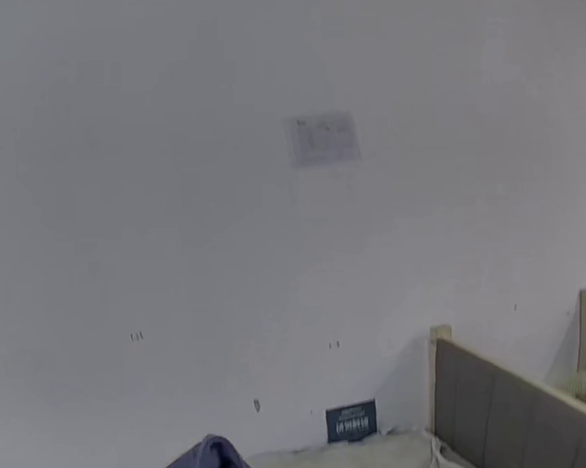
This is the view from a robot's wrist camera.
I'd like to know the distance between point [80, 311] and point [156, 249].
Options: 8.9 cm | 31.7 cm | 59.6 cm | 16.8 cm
31.7 cm

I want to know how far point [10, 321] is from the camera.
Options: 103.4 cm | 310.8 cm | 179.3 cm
103.4 cm

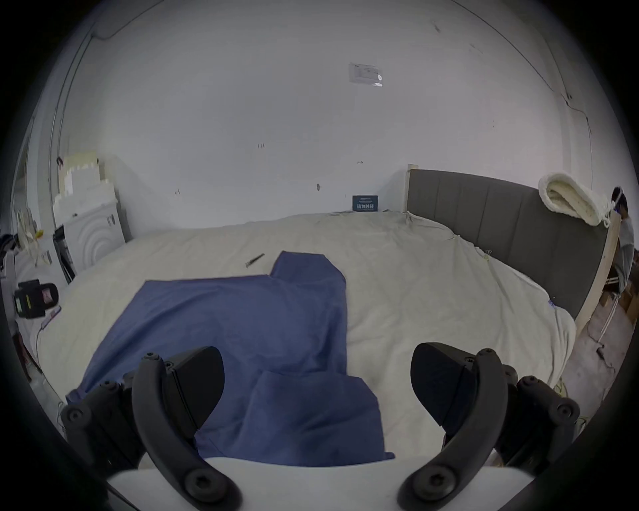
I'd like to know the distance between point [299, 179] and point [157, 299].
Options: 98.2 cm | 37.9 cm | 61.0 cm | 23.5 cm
98.2 cm

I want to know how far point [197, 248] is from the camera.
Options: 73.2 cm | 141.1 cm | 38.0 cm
73.2 cm

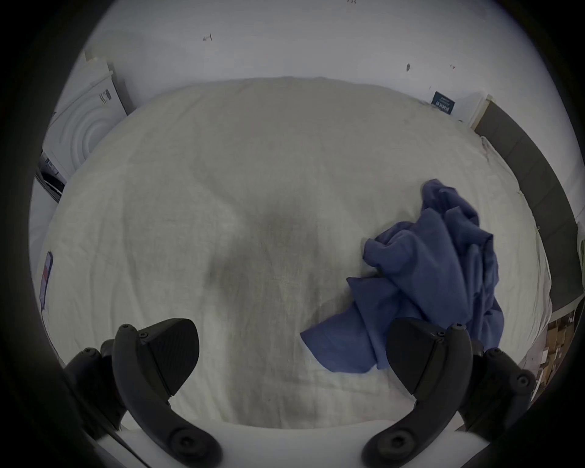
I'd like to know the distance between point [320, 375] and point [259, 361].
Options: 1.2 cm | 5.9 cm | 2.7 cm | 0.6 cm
5.9 cm

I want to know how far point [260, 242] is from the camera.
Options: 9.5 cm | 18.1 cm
18.1 cm

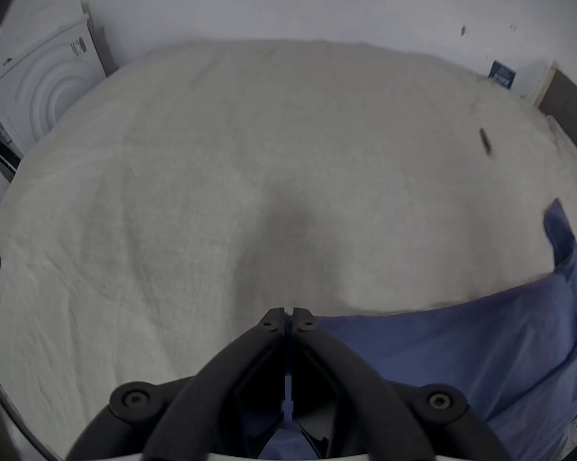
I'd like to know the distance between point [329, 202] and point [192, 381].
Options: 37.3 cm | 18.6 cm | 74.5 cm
18.6 cm

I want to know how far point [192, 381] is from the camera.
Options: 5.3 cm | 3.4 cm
5.3 cm

